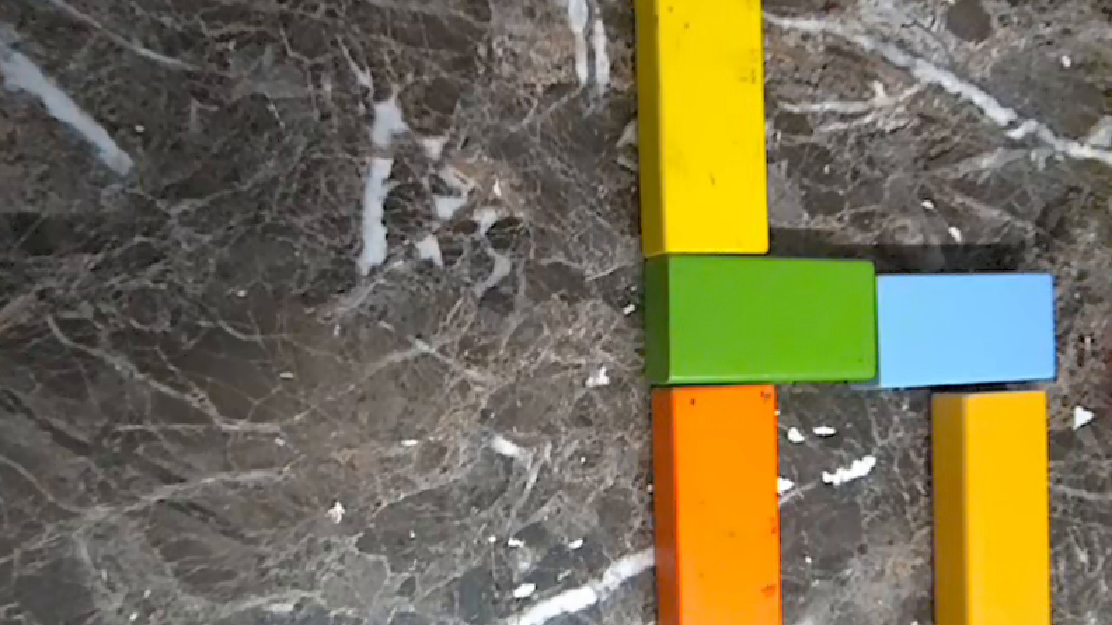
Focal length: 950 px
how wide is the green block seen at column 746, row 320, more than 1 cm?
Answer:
Yes.
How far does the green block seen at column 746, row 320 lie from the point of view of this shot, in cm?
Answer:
The depth of the green block seen at column 746, row 320 is 23.7 cm.
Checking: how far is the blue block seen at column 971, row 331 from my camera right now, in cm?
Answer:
The camera sees the blue block seen at column 971, row 331 at a depth of 26.1 cm.
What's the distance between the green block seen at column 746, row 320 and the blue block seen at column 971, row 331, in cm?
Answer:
The blue block seen at column 971, row 331 lies at a distance from the green block seen at column 746, row 320 of about 7.1 cm.
